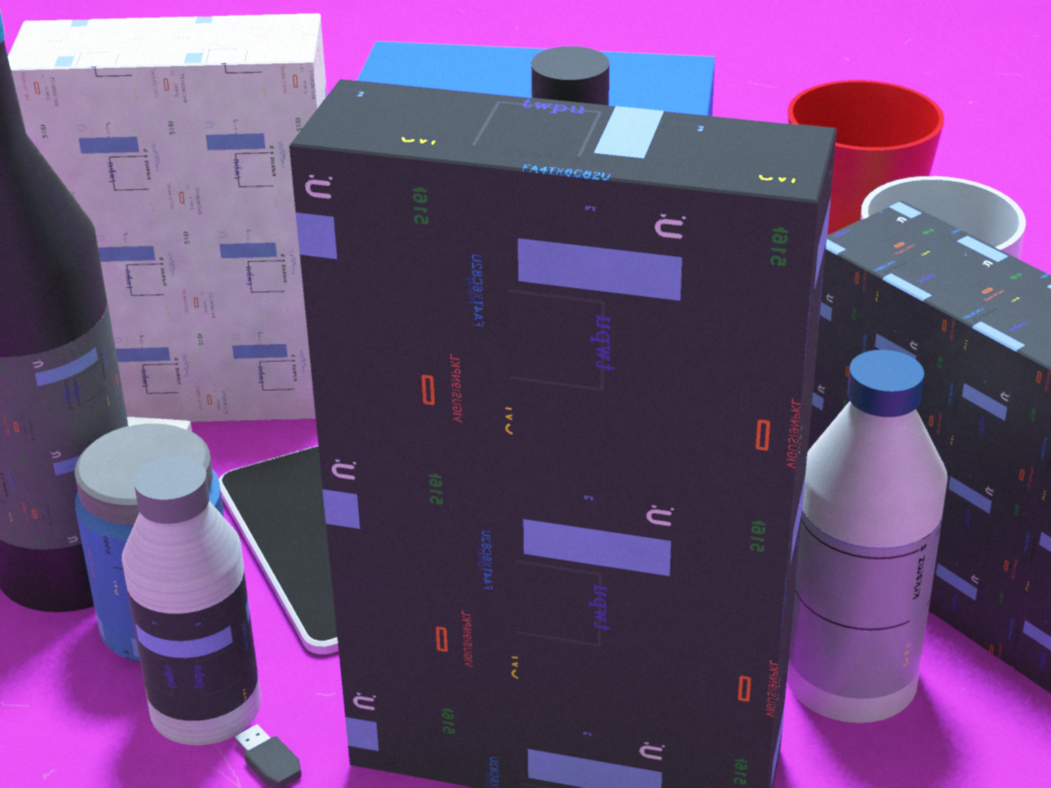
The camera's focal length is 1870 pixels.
Question: Camera distance of the USB stick at 269,757 (cm)? Return JSON.
Answer: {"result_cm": 82.2}

Question: What's the depth to pixel 218,365 (cm)? Return JSON.
Answer: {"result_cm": 101.8}

Question: What's the 3D distance the bottle at 190,607 to pixel 197,408 (cm)? Return JSON.
Answer: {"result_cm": 25.8}

Question: Which is at a greater distance from the camera, pixel 197,408 or pixel 407,413? Return JSON.
Answer: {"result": "pixel 197,408"}

Question: Looking at this photo, is pixel 14,208 farther from the camera than the box at 560,429? Return JSON.
Answer: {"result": true}

